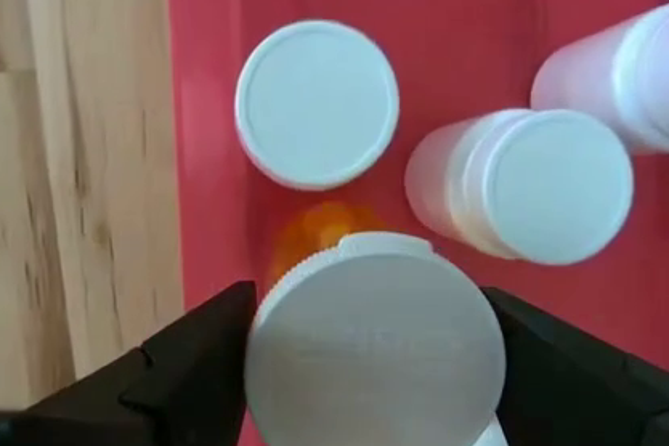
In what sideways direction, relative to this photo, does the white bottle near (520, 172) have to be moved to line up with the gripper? left
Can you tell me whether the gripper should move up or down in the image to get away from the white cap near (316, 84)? down
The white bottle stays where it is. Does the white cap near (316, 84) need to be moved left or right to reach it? right
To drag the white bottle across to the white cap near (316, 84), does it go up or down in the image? up
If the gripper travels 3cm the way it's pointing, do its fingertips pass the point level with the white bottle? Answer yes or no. Yes
